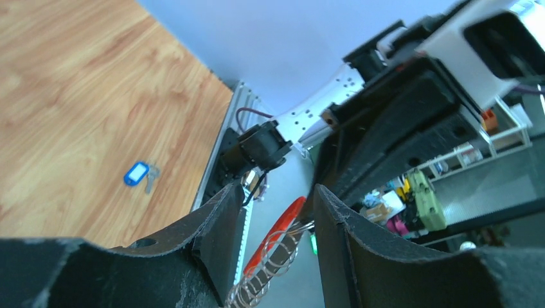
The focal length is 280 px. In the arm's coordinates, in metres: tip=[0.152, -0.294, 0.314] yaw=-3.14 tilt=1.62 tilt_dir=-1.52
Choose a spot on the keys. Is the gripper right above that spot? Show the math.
Keys: at (137, 173)
Going straight down, the gripper lands at: (79, 302)
Offset right in the image ≈ -0.002 m
Offset up in the image ≈ 0.182 m
Image right, in the arm's axes = (cos(yaw), sin(yaw)) = (cos(-3.14), sin(-3.14)) = (-1.000, -0.002)
Image up, in the arm's axes = (-sin(yaw), cos(yaw)) = (0.002, -1.000)
Move = offset right × image right + offset up × image up = -0.002 × (-1.000, -0.002) + 0.182 × (0.002, -1.000) = (0.002, -0.182) m
Goal = tip + move = (0.152, -0.294) + (0.002, -0.182) = (0.154, -0.476) m
Distance to move = √(0.002² + (-0.182)²) = 0.182 m
Lined up (within 0.02 m)? 0.182 ≥ 0.02, so no
